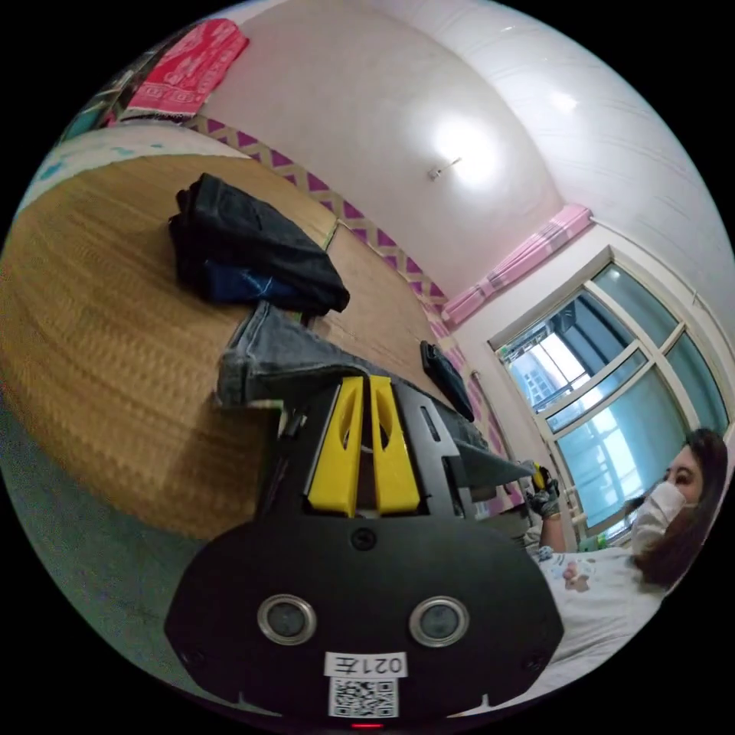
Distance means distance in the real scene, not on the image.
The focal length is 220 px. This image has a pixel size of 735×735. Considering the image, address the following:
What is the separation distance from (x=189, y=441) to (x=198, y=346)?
13.2 centimetres

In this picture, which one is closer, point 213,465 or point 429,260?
point 213,465

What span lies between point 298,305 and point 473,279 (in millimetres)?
2260

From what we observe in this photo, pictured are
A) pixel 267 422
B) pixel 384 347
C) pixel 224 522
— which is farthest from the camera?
pixel 384 347

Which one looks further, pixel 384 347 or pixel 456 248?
pixel 456 248

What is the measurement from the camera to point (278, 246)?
320 millimetres

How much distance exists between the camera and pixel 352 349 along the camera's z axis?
0.545 meters

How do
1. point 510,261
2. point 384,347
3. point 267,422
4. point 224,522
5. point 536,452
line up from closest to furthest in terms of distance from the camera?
point 224,522 < point 267,422 < point 384,347 < point 536,452 < point 510,261

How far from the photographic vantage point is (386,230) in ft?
5.593

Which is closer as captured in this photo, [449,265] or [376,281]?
[376,281]

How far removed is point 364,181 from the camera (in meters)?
1.370

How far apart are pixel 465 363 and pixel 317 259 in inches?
64.88

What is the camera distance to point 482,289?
1.885 m

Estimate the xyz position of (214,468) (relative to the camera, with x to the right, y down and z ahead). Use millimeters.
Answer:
(-170, 104, 184)

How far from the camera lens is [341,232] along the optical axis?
1330mm

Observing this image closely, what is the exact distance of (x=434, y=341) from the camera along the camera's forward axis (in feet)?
4.141

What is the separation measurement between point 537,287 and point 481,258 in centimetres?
65.3

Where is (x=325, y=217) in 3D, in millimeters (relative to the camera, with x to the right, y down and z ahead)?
(-313, -1059, 1225)

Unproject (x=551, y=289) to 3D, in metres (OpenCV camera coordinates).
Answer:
(1.611, -0.746, 1.451)

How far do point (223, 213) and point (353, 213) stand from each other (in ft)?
5.612

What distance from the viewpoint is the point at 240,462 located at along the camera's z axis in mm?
210

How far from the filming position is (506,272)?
1739 millimetres
